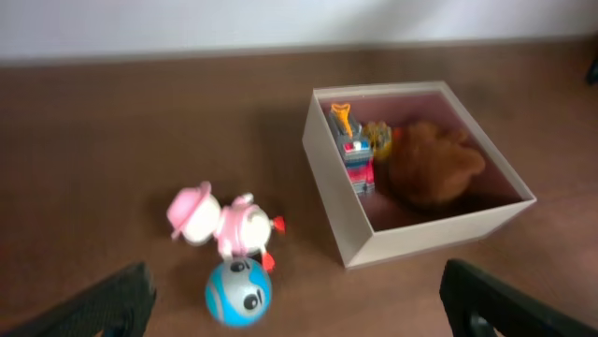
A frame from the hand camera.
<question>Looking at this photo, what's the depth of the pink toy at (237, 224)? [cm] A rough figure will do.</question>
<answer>30 cm</answer>
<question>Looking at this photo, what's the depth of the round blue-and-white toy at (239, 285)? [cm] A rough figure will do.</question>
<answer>25 cm</answer>
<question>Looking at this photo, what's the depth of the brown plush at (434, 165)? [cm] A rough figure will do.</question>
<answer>35 cm</answer>
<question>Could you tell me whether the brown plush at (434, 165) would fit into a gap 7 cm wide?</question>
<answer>no</answer>
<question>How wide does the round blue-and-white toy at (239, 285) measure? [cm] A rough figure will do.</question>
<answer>6 cm</answer>
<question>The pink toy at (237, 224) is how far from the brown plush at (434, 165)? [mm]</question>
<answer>230 mm</answer>
